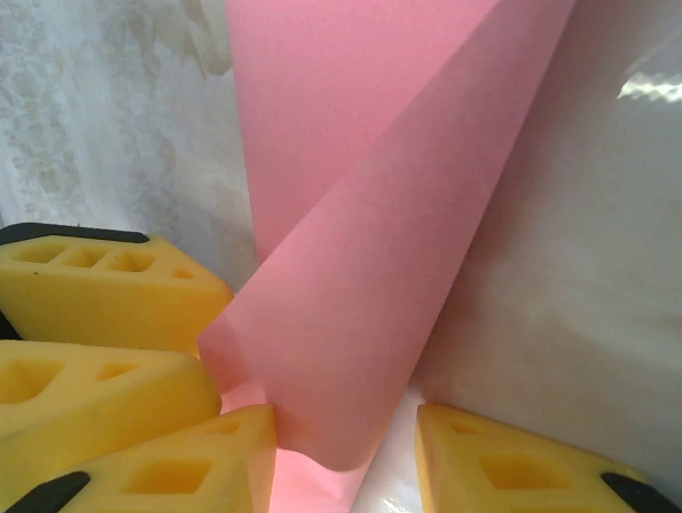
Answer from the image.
From the camera, how far is the spot at pixel (422, 60)?
1: 6.8 cm 2: 11.5 cm
1
So how far is the spot at pixel (520, 378) from the spot at pixel (422, 60)?
1: 41.3 cm 2: 20.8 cm 3: 10.4 cm 4: 5.2 cm
4
Could you check if the spot at pixel (399, 23) is closer to the camera than 4 cm?
1: Yes 2: No
2
camera to the spot at pixel (337, 7) distance pls
1: 7.6 cm 2: 1.9 cm 3: 3.8 cm 4: 15.3 cm
1
How far does the camera sit from the spot at pixel (520, 378)?
1: 4.1 cm 2: 7.3 cm 3: 13.0 cm
2
How far off is the spot at pixel (21, 432) from whoever took this picture?
1: 20.8 cm 2: 6.6 cm 3: 11.7 cm 4: 3.7 cm
2
Give the depth of the spot at pixel (14, 429) relative to the camera.
1: 6.5 cm 2: 4.4 cm
1
Quick check: how far is the spot at pixel (337, 7) from the spot at pixel (14, 429)?
1: 8.3 cm 2: 15.1 cm 3: 27.6 cm 4: 4.5 cm
1
